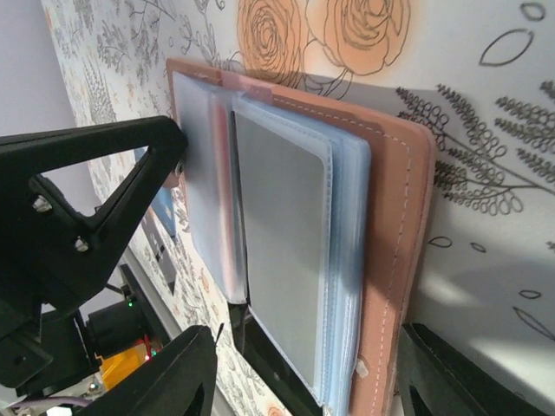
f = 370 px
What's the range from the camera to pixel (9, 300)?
~4.8 inches.
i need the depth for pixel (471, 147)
~2.7 inches.
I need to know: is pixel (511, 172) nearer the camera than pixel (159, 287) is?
Yes.
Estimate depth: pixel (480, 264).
~2.9 inches.
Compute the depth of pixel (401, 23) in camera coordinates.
~2.9 inches.
